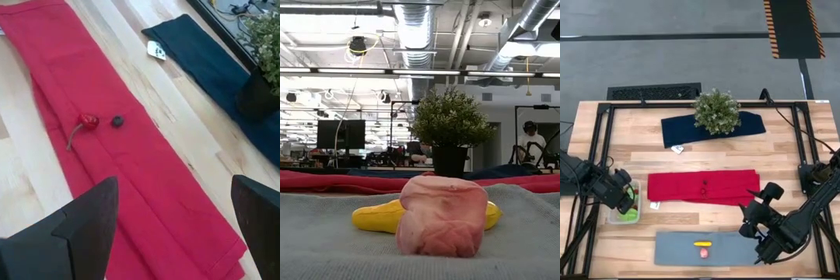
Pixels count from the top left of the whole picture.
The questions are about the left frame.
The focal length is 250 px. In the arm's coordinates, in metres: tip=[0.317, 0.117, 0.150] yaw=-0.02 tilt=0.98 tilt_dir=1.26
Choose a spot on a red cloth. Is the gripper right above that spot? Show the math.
Red cloth: at (127, 148)
Spot straight below the gripper: (94, 246)
Error right in the picture ≈ 0.028 m
Error up in the picture ≈ 0.117 m
Picture right, in the arm's axes = (cos(yaw), sin(yaw)) = (cos(-0.02), sin(-0.02)) = (1.000, -0.020)
Picture up, in the arm's axes = (-sin(yaw), cos(yaw)) = (0.020, 1.000)
Move = error right · picture right + error up · picture up = 0.028 · (1.000, -0.020) + 0.117 · (0.020, 1.000) = (0.030, 0.116) m
Target = tip + move = (0.317, 0.117) + (0.030, 0.116) = (0.347, 0.233) m
Length of the move = √(0.030² + 0.116²) = 0.120 m
Lined up (within 0.02 m)? 0.120 ≥ 0.02, so no
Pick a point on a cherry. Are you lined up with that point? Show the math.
Cherry: at (87, 121)
Spot straight below the gripper: (94, 246)
Error right in the picture ≈ -0.027 m
Error up in the picture ≈ 0.132 m
Picture right, in the arm's axes = (cos(yaw), sin(yaw)) = (cos(-0.02), sin(-0.02)) = (1.000, -0.020)
Picture up, in the arm's axes = (-sin(yaw), cos(yaw)) = (0.020, 1.000)
Move = error right · picture right + error up · picture up = -0.027 · (1.000, -0.020) + 0.132 · (0.020, 1.000) = (-0.024, 0.133) m
Target = tip + move = (0.317, 0.117) + (-0.024, 0.133) = (0.293, 0.250) m
Length of the move = √((-0.024)² + 0.133²) = 0.135 m
Lined up (within 0.02 m)? 0.135 ≥ 0.02, so no
